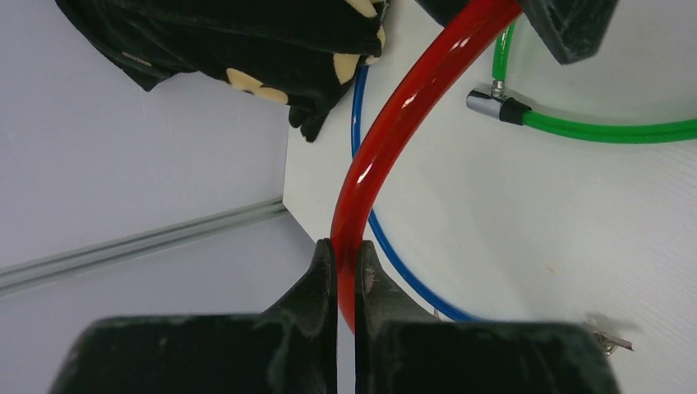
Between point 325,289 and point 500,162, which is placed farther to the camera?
point 500,162

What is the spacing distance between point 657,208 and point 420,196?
0.760 feet

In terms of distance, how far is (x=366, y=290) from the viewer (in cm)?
8.9

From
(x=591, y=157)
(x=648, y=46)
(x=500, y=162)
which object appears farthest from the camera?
(x=500, y=162)

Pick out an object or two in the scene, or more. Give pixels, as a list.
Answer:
- red cable [395,115]

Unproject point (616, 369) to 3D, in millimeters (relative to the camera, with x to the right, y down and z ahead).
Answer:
(225, 147, 302)

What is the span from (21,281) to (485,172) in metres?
0.69

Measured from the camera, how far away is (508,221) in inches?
13.84

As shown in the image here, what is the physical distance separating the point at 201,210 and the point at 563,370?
29.17 inches

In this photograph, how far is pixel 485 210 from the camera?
0.37 meters

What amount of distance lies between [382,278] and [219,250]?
2.138ft

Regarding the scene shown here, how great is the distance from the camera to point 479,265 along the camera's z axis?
15.49 inches

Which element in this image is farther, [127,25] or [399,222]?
[399,222]

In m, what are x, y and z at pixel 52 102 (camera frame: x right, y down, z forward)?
(-0.401, -0.128, 0.468)

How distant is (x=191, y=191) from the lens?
0.66m

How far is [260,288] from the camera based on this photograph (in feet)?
2.08

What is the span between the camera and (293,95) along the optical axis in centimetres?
48.8

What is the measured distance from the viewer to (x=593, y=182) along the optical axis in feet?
0.92
